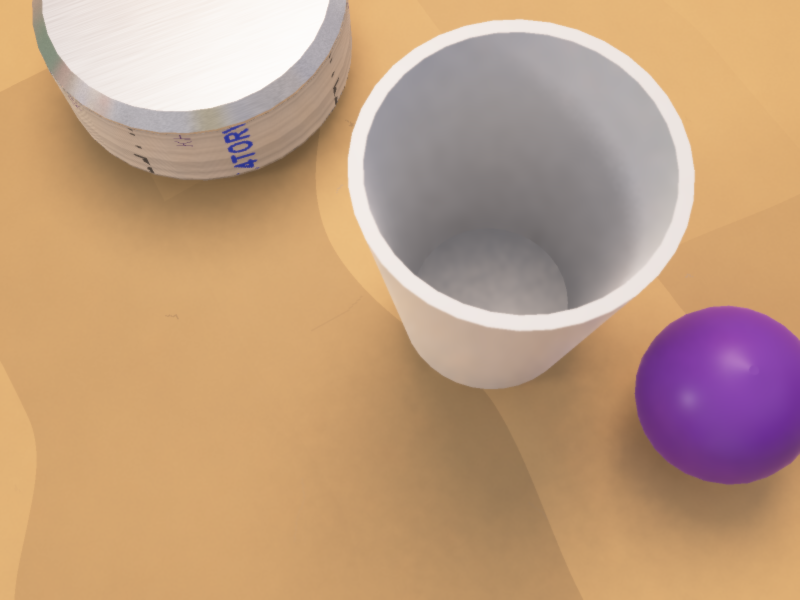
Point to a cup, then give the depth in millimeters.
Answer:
(516, 193), 262 millimeters

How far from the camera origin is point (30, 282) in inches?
10.96

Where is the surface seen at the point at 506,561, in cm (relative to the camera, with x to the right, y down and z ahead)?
(2.7, 6.5, 25.2)

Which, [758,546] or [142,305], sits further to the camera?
[142,305]

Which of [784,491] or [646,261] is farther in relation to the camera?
[784,491]

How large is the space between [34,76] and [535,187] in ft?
0.507

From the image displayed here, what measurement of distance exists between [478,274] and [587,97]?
69 millimetres

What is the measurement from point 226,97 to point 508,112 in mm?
74

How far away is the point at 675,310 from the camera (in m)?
0.274

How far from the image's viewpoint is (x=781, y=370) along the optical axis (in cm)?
22.5

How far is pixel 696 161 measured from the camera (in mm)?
290

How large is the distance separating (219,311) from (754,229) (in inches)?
5.91

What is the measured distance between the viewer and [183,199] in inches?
11.29

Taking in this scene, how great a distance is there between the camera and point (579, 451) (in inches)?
10.30

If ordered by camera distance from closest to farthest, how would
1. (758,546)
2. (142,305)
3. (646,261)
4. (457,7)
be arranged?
(646,261), (758,546), (142,305), (457,7)

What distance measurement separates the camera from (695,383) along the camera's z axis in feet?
0.746

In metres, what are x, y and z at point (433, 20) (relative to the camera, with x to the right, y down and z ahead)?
(0.010, -0.085, 0.306)

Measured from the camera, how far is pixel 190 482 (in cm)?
26.0
